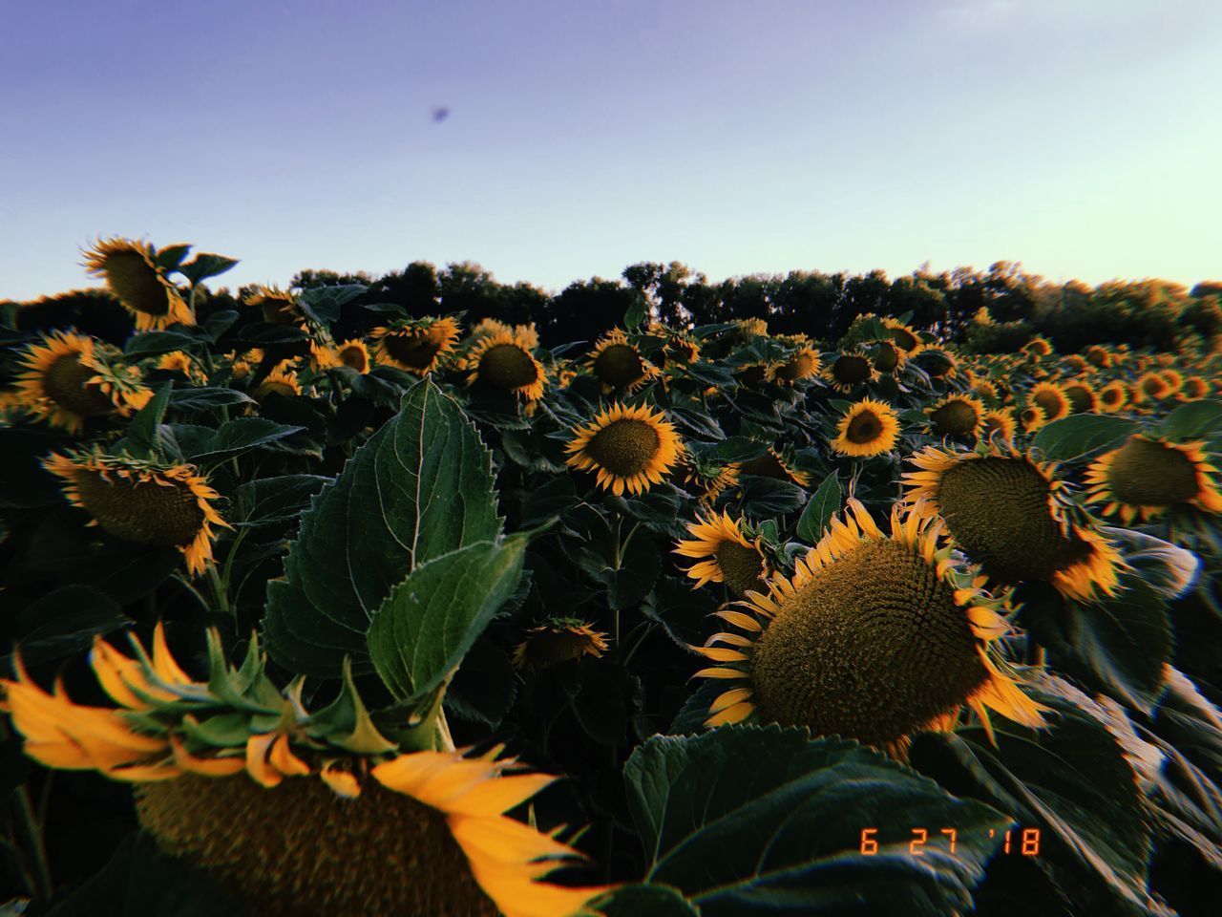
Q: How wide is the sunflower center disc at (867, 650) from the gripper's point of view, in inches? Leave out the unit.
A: 6.7
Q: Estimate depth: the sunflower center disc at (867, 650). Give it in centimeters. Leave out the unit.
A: 53.0
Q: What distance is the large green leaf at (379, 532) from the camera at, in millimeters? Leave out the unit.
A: 416
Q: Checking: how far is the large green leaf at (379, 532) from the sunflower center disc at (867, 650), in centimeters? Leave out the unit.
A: 36.2
